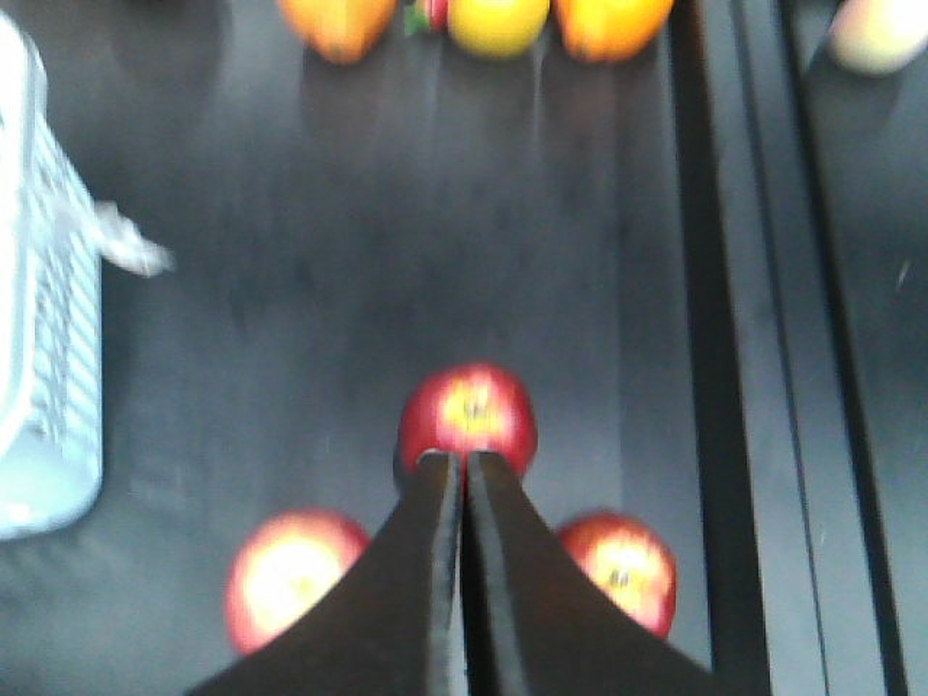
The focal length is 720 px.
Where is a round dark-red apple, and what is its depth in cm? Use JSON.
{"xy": [467, 406], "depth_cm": 35.9}
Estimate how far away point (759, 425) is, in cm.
37.6
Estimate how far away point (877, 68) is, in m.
0.573
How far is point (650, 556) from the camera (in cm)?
34.0
